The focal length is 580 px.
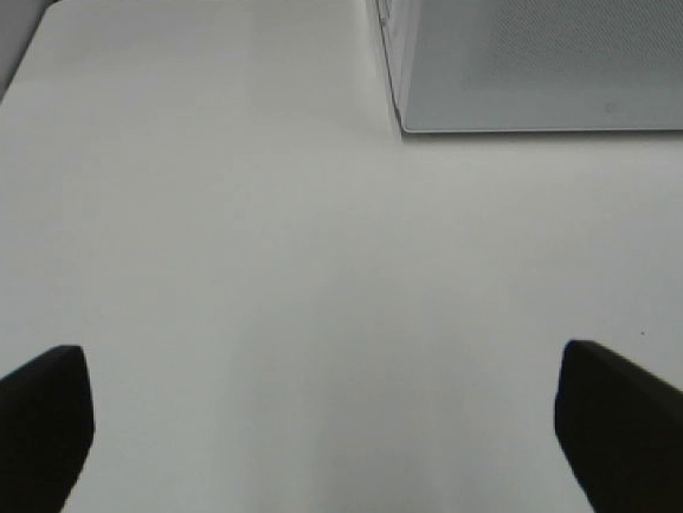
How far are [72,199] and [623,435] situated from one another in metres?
0.467

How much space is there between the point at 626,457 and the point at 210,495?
0.948 feet

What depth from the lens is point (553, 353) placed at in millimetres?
406

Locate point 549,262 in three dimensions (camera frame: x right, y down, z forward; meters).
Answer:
(0.158, 0.004, 0.452)

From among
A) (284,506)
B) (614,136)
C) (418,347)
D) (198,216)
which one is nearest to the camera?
(284,506)

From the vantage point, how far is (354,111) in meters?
0.552

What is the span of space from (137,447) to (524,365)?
253 mm

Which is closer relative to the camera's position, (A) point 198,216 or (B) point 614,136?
(A) point 198,216

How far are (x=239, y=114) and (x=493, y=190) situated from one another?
0.243m

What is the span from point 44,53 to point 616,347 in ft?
1.950

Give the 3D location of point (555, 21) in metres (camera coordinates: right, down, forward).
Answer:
(0.162, -0.177, 0.443)

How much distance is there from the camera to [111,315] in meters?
0.411

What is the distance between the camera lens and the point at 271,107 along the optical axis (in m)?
0.554

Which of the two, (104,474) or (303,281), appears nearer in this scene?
(104,474)

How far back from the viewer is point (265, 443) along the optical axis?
361mm

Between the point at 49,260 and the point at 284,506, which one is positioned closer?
the point at 284,506

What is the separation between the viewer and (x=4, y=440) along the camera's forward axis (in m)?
0.090

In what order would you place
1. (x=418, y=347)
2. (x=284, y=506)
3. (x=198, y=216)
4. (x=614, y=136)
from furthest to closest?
(x=614, y=136) > (x=198, y=216) > (x=418, y=347) > (x=284, y=506)

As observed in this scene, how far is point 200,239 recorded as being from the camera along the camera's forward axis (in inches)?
17.91

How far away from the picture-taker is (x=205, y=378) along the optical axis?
385mm

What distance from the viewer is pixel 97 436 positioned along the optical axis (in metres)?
0.359

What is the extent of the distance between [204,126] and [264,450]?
30.7 cm

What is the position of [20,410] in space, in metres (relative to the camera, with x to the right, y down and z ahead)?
(-0.051, 0.025, 0.094)
